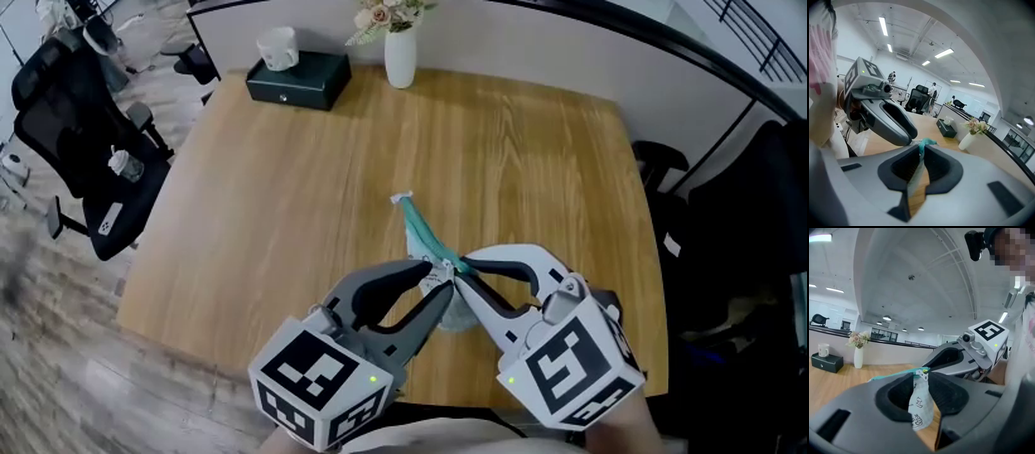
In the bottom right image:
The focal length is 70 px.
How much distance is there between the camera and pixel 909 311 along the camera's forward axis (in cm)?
446.6

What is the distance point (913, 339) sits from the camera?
6217 mm

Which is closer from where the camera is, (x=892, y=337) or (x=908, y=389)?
(x=908, y=389)

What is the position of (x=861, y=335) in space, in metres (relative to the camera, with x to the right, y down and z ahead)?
(-0.438, -0.038, 0.380)

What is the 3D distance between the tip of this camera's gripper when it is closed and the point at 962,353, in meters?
0.09

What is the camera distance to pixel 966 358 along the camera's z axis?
0.12m

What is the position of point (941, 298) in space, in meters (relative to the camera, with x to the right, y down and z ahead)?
(0.982, -2.170, 2.934)

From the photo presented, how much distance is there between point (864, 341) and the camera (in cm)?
40.5

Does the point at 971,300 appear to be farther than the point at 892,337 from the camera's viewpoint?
No

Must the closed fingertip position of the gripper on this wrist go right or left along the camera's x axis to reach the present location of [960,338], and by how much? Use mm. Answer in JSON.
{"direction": "right", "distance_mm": 93}

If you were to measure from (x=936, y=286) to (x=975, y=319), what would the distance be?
3417 mm

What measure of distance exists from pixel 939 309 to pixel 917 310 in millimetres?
1449

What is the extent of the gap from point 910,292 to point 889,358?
11.084 feet

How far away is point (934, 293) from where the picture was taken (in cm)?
273.2

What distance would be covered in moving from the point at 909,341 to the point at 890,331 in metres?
2.00

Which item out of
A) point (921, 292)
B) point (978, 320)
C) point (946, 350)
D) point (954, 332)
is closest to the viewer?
point (946, 350)

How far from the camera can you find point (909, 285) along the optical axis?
2.40 meters

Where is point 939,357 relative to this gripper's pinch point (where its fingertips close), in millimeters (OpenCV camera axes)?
(35, -15, 30)

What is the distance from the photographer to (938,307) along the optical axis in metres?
3.75

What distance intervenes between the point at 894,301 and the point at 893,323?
265.0 centimetres

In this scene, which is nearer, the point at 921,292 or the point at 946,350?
the point at 946,350

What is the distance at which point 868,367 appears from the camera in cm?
47.8

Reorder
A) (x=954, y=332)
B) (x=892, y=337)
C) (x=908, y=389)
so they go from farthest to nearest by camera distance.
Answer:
(x=892, y=337), (x=954, y=332), (x=908, y=389)

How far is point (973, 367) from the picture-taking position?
99 mm

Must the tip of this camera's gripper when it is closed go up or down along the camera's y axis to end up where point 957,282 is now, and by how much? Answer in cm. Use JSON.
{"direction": "up", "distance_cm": 230.2}

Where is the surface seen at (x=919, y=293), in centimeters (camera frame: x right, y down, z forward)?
(-13.0, -234.3, 287.9)

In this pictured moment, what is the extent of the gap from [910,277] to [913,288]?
1248mm
